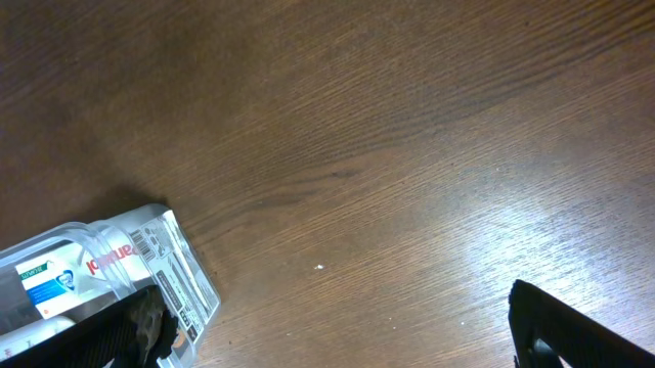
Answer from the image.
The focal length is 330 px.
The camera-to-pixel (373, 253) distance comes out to 28.0 cm.
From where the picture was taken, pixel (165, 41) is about 25.6 cm away.
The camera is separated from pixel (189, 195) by 28.0 cm.
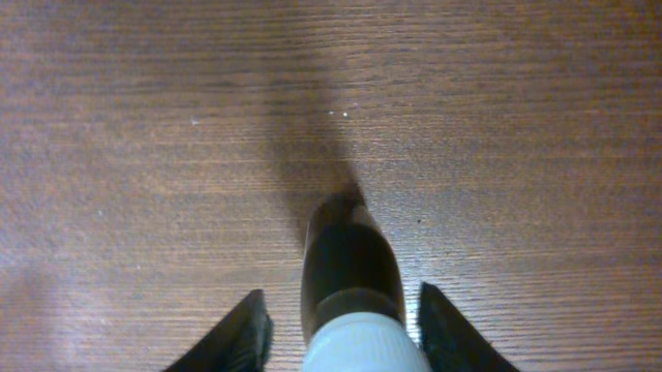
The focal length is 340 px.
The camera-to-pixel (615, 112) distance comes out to 16.8 cm.
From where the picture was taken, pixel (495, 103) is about 16.5 cm away.
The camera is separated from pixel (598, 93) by 16.6 cm.
